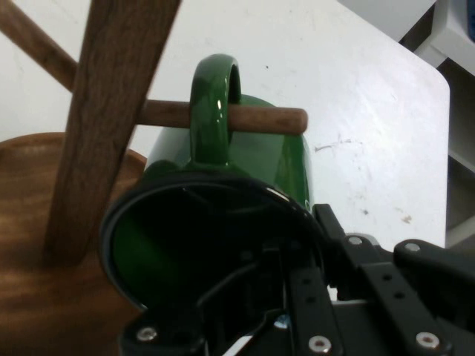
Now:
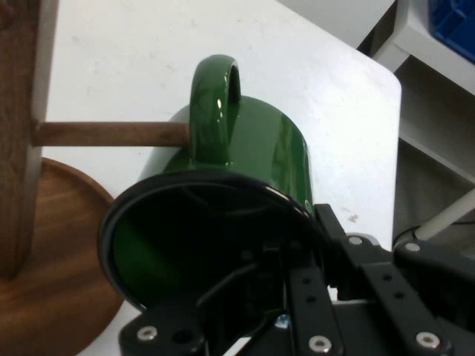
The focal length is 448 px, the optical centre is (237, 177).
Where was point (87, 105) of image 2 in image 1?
hidden
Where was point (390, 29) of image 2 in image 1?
[427, 30]
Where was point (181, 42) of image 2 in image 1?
[236, 30]
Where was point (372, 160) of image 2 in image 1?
[424, 160]
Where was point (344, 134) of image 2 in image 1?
[396, 132]
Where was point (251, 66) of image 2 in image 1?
[303, 58]
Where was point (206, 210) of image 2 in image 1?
moved
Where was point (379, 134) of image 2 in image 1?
[430, 134]
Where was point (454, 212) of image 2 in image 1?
out of view
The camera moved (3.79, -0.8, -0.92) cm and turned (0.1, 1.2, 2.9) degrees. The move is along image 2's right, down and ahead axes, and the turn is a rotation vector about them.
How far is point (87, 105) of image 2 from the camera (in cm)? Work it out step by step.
Same point in image 1: hidden, so can't triangulate
Depth by eye ≈ 36.2 cm
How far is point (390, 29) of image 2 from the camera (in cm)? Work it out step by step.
Same point in image 1: (427, 30)
Lens distortion: small
Without the rotation = (427, 30) rotated by (-0.1, -1.2, -2.9) degrees = (408, 23)
Shift in x = 408 − 390 = 18 px
Pixels from centre = 408 − 237 = 171 px
Depth = (focal length × move right − pixels from centre × move ahead) ÷ shift = (448 × 3.79 − 171 × (-0.92)) ÷ 18 = (1697.92 − (-157.32)) ÷ 18 = 1855.24 ÷ 18 = 103.1 cm
